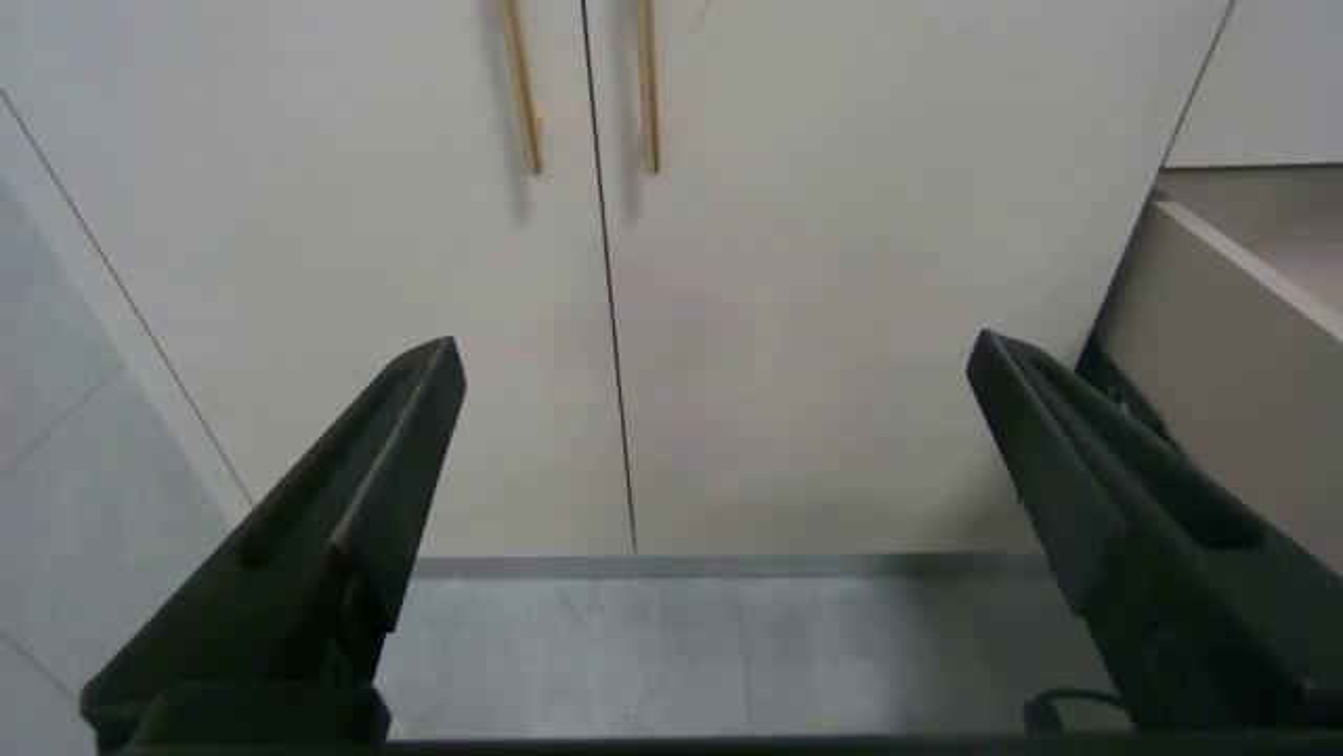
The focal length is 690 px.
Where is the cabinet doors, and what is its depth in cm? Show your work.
Position in the image: (842, 274)
Endpoints: (613, 277), (1111, 277)
Apparent size = 1111 − 613 = 498 px
Physical size ≈ 40.2 cm
Distance = focal length × physical size / apparent size = 690 × 40.2 / 498 = 55.7 cm
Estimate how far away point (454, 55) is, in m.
0.439
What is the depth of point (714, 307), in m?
0.563
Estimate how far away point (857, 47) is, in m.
0.439
